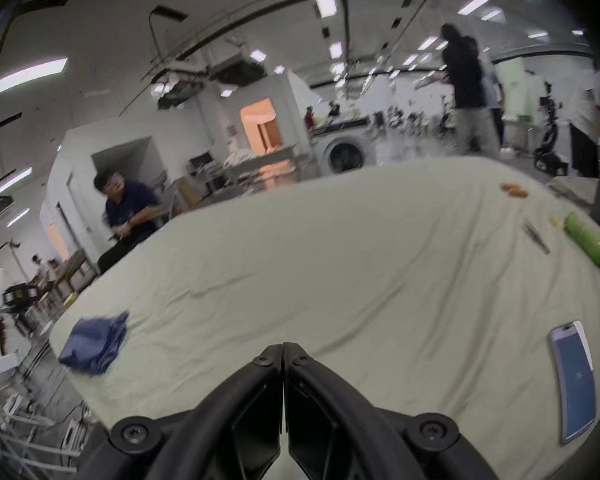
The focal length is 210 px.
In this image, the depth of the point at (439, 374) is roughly sixteen centimetres.
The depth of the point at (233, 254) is fifty-five centimetres.
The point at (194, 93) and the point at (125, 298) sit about seven hundred twenty-two centimetres from each other.
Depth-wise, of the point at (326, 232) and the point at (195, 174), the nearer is the point at (326, 232).
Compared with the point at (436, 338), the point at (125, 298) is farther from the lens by thirty centimetres.
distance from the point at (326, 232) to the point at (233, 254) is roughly twenty-five centimetres
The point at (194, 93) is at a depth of five hundred nine centimetres.
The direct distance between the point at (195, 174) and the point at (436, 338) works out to six hundred sixty-eight centimetres.
